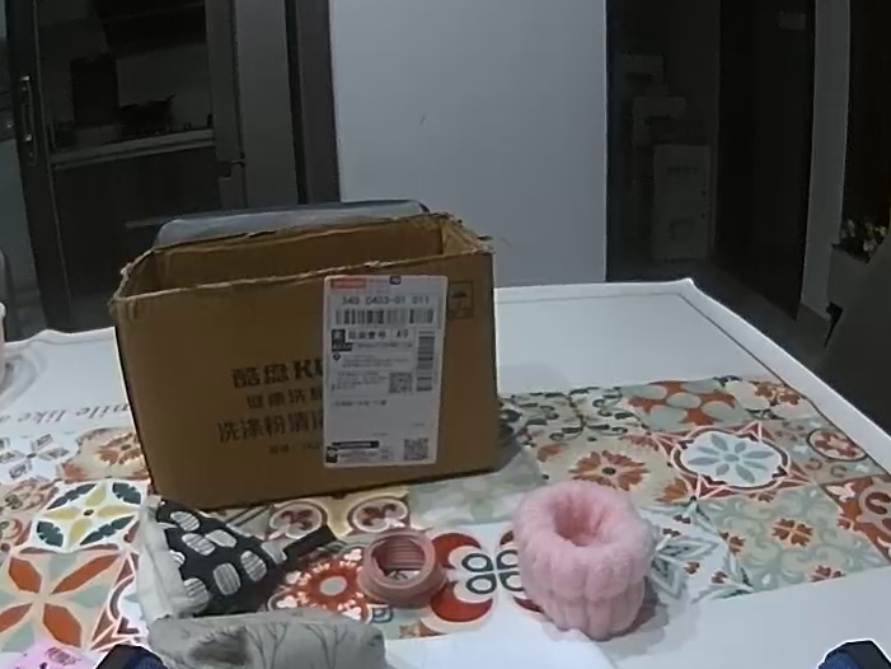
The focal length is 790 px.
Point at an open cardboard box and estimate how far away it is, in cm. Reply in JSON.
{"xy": [306, 378], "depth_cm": 46.4}
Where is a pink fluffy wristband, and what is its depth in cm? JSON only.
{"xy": [582, 553], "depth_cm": 35.8}
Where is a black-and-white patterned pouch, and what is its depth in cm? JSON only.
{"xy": [207, 547], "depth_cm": 38.3}
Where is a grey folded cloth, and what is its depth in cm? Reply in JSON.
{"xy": [276, 664], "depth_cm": 30.0}
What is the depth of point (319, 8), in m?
1.444
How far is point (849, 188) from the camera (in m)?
2.493
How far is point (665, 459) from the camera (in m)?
0.537
